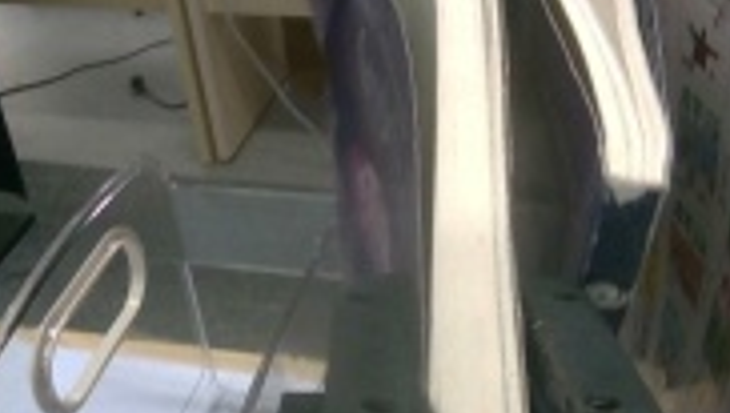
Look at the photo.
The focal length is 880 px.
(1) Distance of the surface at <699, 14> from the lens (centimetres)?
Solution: 20.4 cm
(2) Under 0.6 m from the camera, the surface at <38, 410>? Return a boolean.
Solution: True
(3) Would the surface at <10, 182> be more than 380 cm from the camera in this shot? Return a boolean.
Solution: False
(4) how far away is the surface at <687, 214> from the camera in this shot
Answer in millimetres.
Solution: 238 mm
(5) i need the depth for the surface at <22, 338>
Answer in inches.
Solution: 10.7 in
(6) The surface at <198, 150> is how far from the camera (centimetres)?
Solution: 184.7 cm
